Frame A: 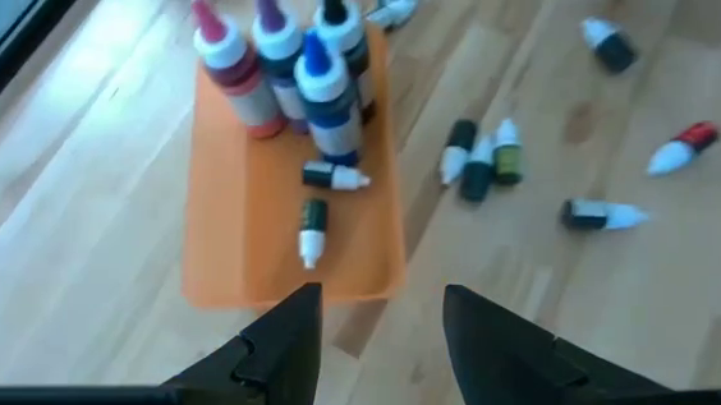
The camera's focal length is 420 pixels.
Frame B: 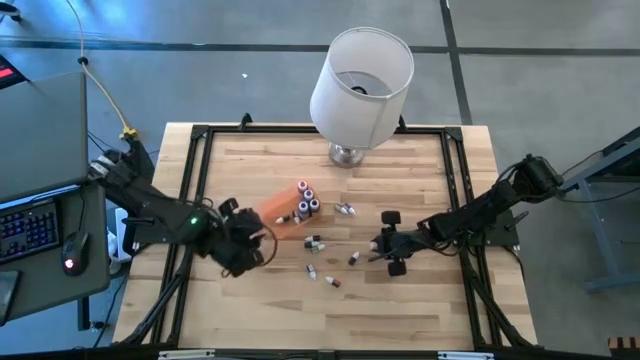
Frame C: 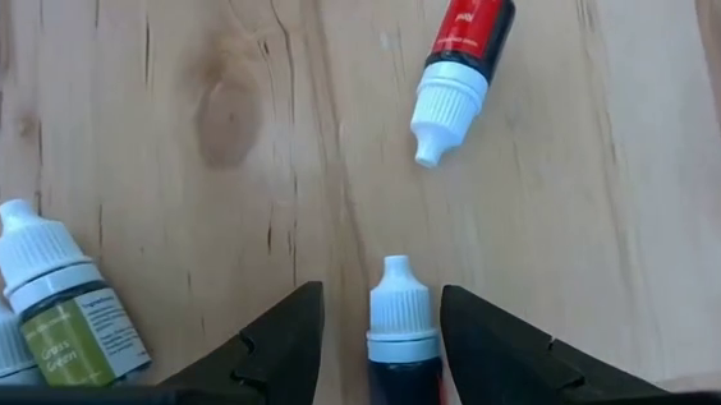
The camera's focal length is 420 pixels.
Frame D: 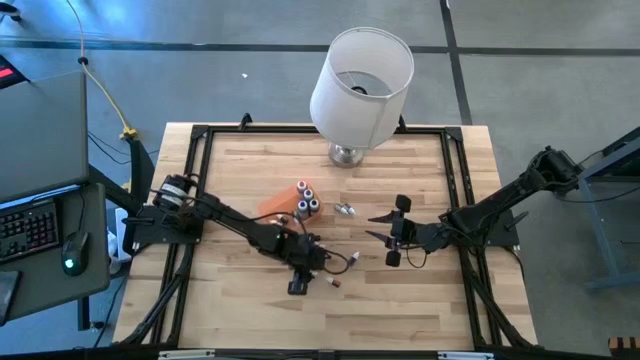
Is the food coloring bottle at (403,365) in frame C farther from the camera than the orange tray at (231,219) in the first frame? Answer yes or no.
No
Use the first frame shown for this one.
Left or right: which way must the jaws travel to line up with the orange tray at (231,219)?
Left
